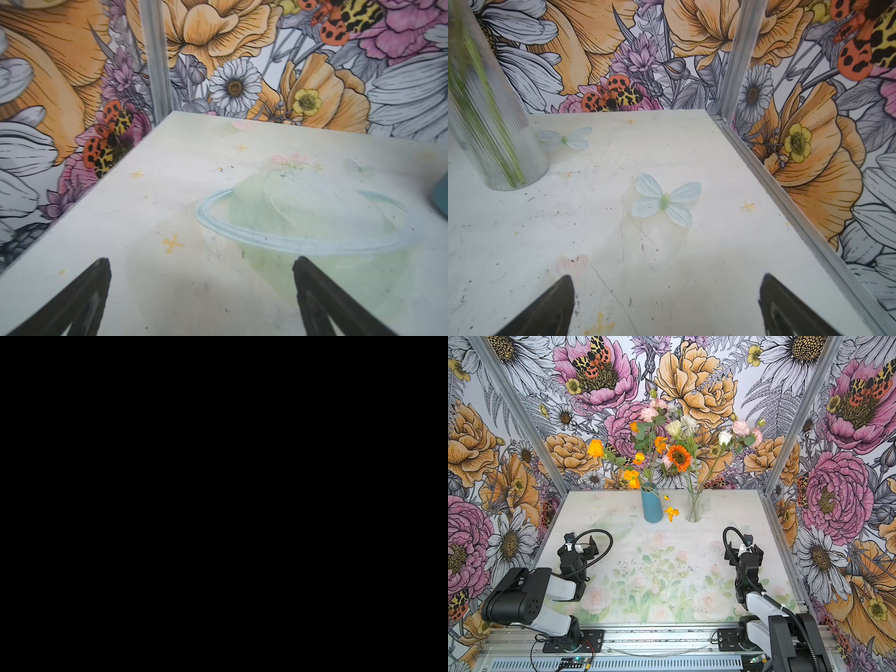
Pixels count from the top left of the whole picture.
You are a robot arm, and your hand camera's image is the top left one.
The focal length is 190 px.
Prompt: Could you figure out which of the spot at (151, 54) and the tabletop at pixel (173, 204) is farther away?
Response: the spot at (151, 54)

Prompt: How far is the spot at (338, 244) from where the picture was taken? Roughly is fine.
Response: 23 cm

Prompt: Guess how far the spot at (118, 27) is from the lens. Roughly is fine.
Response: 32 cm

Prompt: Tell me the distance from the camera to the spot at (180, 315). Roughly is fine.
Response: 16 cm

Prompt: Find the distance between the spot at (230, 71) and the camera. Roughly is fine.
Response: 45 cm

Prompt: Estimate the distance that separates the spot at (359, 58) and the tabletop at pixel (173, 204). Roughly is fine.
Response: 43 cm

